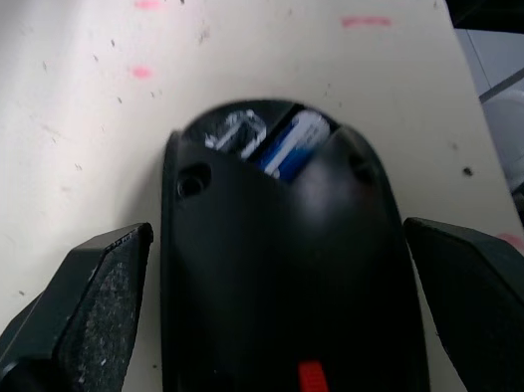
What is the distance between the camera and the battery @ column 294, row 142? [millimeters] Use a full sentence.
From the viewpoint of this photo, the battery @ column 294, row 142 is 109 mm away.

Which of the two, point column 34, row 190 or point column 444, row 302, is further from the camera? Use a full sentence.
As for point column 34, row 190 and point column 444, row 302, the farther away is point column 34, row 190.

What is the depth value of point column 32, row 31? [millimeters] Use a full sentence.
Seen from the camera, point column 32, row 31 lies at a depth of 136 mm.

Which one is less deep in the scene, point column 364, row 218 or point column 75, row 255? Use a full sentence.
Of point column 364, row 218 and point column 75, row 255, the shallower in depth is point column 75, row 255.

